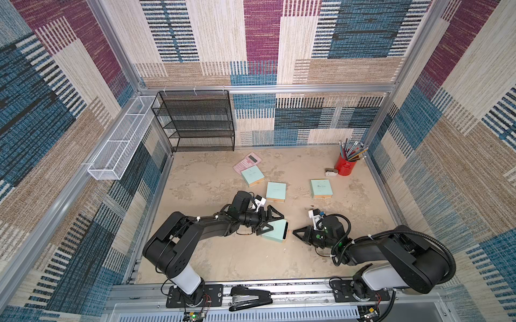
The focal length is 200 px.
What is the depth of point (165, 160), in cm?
123.5
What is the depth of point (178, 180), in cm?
109.5
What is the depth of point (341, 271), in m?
0.80
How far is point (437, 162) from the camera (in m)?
0.76
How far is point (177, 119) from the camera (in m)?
1.11
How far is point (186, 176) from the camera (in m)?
1.11
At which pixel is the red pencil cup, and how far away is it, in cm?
(344, 167), 103.9 cm
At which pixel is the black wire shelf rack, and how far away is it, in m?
(187, 119), 1.107 m
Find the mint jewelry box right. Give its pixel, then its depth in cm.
(320, 189), 100.7 cm
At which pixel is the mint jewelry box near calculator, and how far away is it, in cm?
(252, 176), 105.9 cm
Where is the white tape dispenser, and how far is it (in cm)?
(329, 172), 109.1 cm
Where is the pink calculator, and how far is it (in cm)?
(251, 159), 114.6 cm
